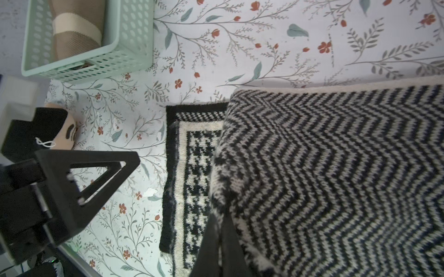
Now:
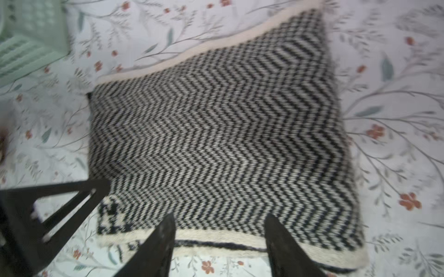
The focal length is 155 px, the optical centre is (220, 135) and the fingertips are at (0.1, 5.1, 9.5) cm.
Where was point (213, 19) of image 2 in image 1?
[307, 63]
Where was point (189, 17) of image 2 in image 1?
[281, 56]
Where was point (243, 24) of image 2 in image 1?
[341, 75]
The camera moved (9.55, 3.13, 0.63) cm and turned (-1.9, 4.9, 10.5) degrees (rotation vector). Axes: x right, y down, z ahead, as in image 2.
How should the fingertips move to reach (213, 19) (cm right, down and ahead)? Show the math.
Same point in image 1: (307, 63)
Lens distortion: small
Corrected for the turn = (307, 63) rotated by (1.9, -4.9, -10.5) degrees = (277, 46)
Disparity in x = 277 − 213 = 64 px
Pixels from centre = 277 − 220 = 57 px
Depth = (focal length × move right − pixels from centre × move ahead) / disparity = (155 × 9.55 − 57 × 0.63) / 64 = (1480.25 − 35.91) / 64 = 1444.34 / 64 = 22.6 cm
Right of the camera ≈ -1.0 cm
Down from the camera ≈ -15.8 cm
From the fingertips = (right, down, depth) − fingertips = (-1.0, -15.8, 22.6) − (0.1, 5.1, 9.5) = (-1.1, -20.9, 13.1) cm
Would the fingertips close on that exact spot? no
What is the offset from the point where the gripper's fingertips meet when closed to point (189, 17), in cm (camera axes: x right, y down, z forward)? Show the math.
Same point in image 1: (281, 56)
Lens distortion: small
Corrected for the turn = (281, 56) rotated by (1.9, -4.9, -10.5) degrees = (252, 43)
Disparity in x = 252 − 189 = 63 px
Pixels from centre = 252 − 220 = 32 px
Depth = (focal length × move right − pixels from centre × move ahead) / disparity = (155 × 9.55 − 32 × 0.63) / 63 = (1480.25 − 20.16) / 63 = 1460.09 / 63 = 23.2 cm
Right of the camera ≈ -4.6 cm
Down from the camera ≈ -16.6 cm
From the fingertips = (right, down, depth) − fingertips = (-4.6, -16.6, 23.2) − (0.1, 5.1, 9.5) = (-4.7, -21.7, 13.7) cm
Would the fingertips close on that exact spot? no
